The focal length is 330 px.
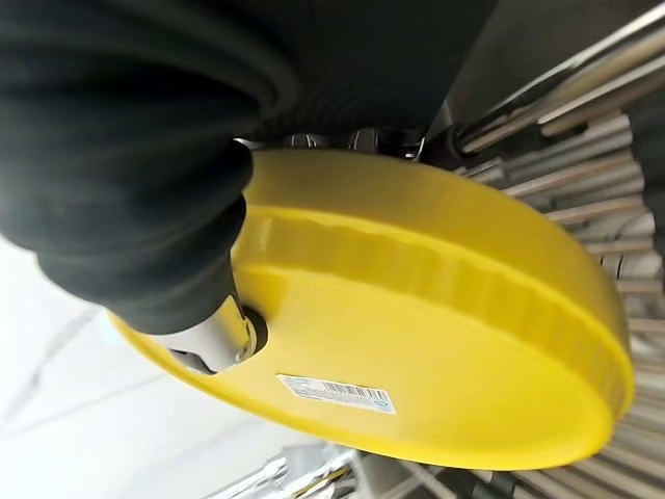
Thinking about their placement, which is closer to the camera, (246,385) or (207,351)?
(207,351)

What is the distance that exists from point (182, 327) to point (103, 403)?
0.450m

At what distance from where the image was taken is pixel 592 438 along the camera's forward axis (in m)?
0.111

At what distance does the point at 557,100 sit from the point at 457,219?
73 millimetres

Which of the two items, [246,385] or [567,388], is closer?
[567,388]

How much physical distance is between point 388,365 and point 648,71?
12.0cm

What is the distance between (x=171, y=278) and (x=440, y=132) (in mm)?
138

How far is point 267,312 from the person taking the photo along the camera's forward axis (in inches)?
4.82

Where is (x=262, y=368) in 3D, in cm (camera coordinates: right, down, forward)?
(-2.8, 5.2, 16.9)

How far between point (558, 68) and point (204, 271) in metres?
0.138

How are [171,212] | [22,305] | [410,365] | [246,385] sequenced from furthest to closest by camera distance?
[22,305] > [246,385] > [410,365] > [171,212]

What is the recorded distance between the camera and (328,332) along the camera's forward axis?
0.398ft

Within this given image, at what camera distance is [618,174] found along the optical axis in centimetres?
13.6

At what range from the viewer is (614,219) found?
159mm

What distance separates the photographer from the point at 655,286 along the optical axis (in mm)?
159

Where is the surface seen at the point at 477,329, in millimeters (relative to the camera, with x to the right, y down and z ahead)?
(41, 16, 83)

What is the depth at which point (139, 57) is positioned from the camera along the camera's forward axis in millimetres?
39

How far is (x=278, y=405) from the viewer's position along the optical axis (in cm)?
21.0

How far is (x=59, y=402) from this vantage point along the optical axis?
0.408 metres

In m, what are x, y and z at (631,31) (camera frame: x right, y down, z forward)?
(0.087, -0.065, 0.088)

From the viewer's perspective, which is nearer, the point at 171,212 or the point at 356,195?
the point at 171,212

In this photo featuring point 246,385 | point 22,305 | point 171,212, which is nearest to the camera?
point 171,212

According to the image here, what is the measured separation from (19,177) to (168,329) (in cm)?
4.3
